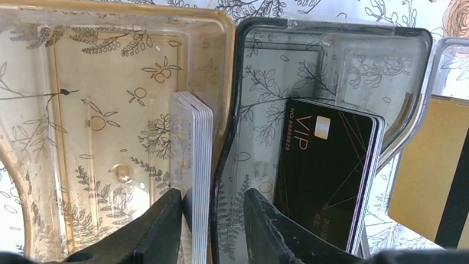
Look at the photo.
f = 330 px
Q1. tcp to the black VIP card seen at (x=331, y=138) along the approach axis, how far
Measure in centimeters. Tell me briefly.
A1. 2.5 centimeters forward.

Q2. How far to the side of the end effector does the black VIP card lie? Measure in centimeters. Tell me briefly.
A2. Something like 5.7 centimeters right.

